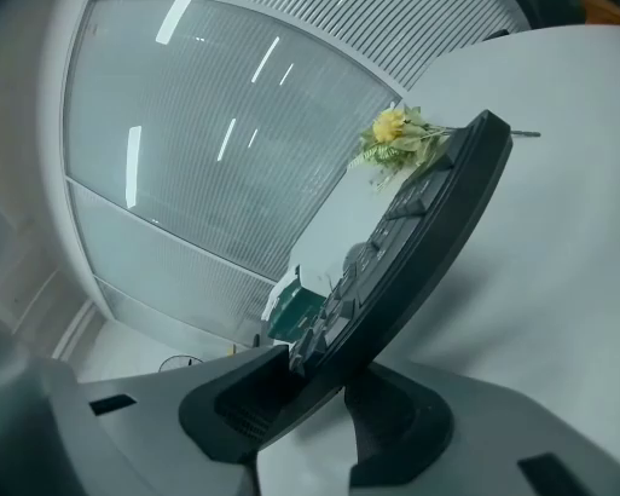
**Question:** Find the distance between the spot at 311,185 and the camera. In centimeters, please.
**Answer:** around 71.3 centimeters

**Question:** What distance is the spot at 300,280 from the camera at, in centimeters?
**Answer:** around 32.0 centimeters

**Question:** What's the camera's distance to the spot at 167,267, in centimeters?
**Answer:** around 102.6 centimeters

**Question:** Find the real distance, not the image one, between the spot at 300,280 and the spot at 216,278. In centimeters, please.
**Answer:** around 93.5 centimeters

